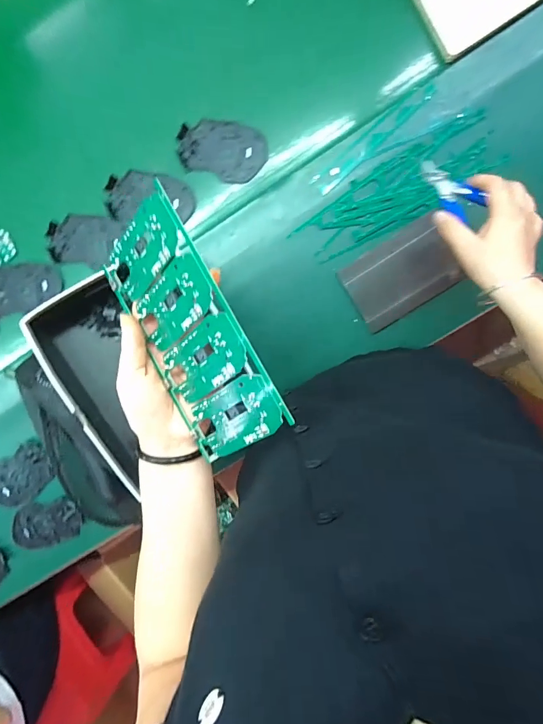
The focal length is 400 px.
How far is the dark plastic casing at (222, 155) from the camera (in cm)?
52.3
